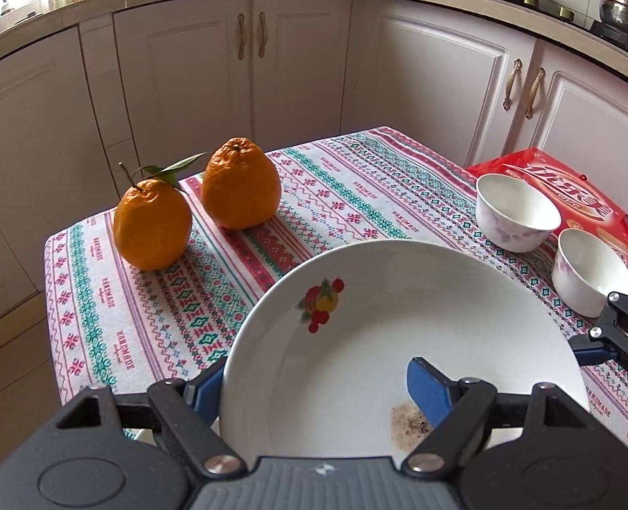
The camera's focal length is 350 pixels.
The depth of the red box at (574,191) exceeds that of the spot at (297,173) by 7.3 cm.
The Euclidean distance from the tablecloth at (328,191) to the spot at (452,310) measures 27.0 cm.
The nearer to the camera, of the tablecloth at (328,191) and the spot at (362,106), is the tablecloth at (328,191).
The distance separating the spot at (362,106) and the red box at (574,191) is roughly 82.7 cm.
